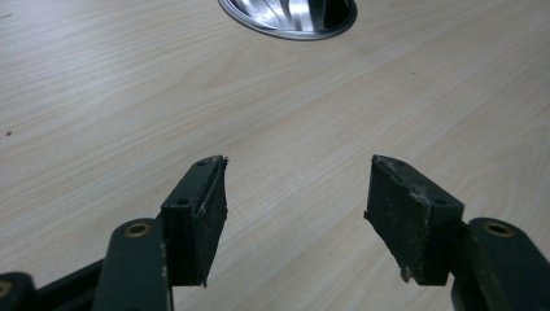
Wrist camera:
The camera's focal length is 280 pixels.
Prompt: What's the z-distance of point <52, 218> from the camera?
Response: 14.9 centimetres.

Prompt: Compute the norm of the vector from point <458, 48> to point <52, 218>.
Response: About 37.4 centimetres, straight-line.

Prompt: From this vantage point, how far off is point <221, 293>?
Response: The depth is 14.1 centimetres.

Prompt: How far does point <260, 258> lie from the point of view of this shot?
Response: Looks like 15.2 centimetres.

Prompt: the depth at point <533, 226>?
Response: It's 18.7 centimetres away.

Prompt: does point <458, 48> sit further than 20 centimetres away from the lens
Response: yes

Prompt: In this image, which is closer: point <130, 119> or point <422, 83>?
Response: point <130, 119>

